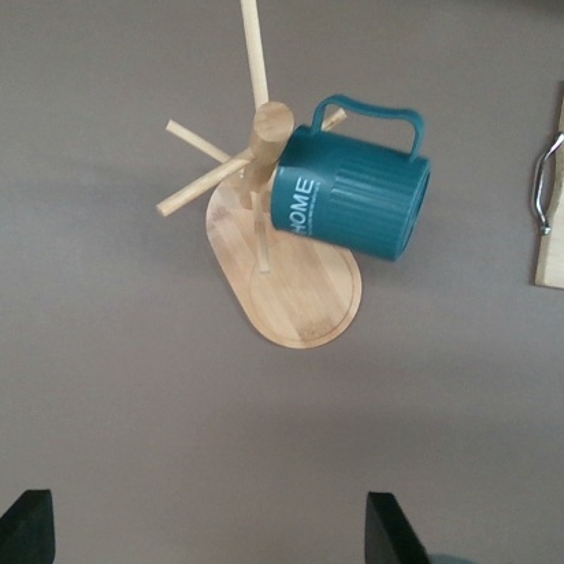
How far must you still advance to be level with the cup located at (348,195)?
16.9 centimetres.
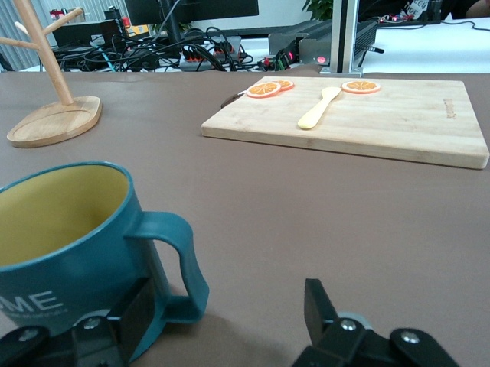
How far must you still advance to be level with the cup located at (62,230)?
2.7 centimetres.
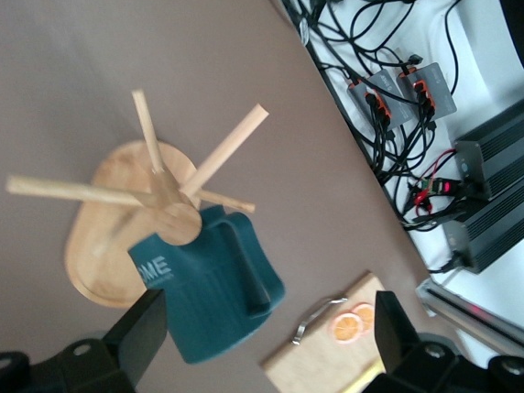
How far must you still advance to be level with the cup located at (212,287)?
4.5 centimetres.
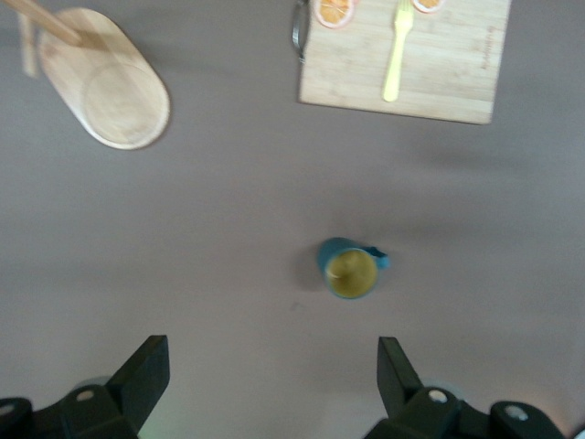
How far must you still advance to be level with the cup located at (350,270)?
41.9 centimetres.
